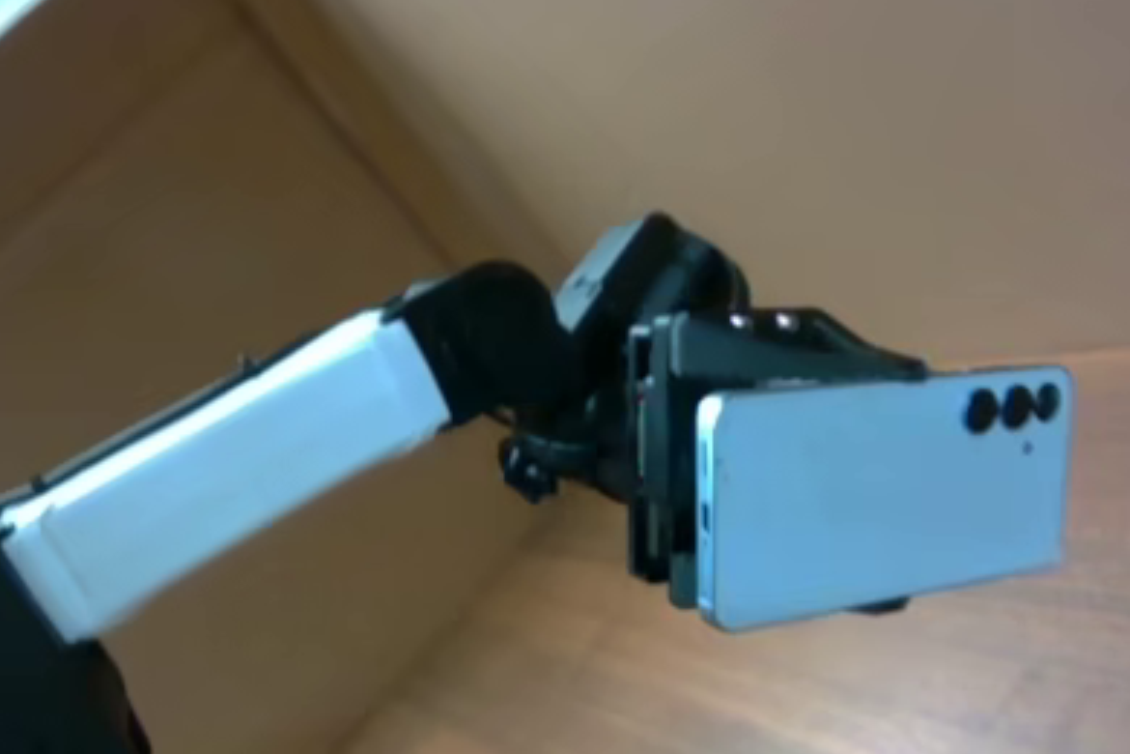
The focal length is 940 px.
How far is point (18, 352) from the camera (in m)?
0.92
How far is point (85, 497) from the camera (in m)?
0.36
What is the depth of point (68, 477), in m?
0.38
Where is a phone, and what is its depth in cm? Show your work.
Position in the image: (879, 488)
Edge pixels: (877, 385), (895, 599)
Span in the image = √((895 - 877)² + (599 - 385)²) = 215 px
Real span ≈ 6.8 cm
Depth = focal length × real span / span in the image = 940 × 6.8 / 215 = 29.7 cm
